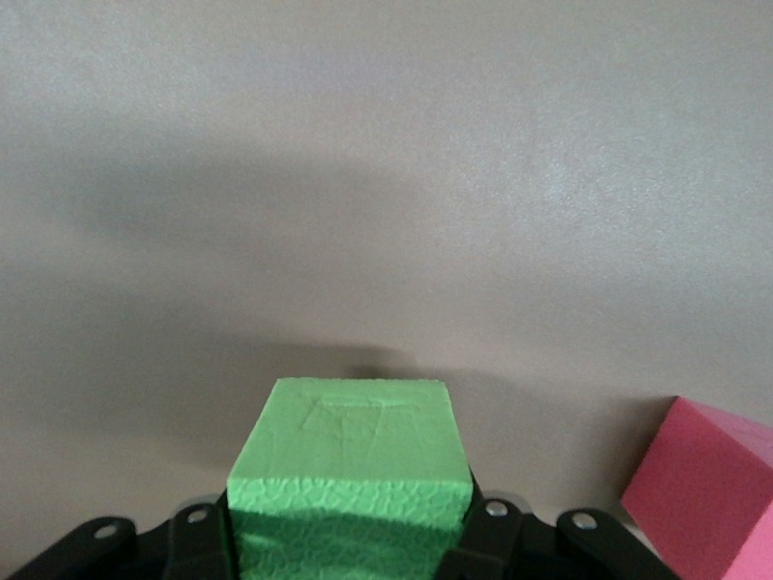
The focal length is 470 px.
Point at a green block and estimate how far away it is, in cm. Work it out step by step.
Position in the image: (350, 483)
Edges: (228, 479), (470, 479)
Apparent span = 470 - 228 = 242 px
True span: about 6.0 cm
Distance from the camera = focal length * true span / apparent span = 470 * 6.0 / 242 = 11.7 cm
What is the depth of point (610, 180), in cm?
18.9
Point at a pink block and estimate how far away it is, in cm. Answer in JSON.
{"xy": [698, 494], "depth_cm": 18.3}
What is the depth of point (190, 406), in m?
0.212
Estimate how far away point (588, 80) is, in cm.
18.0
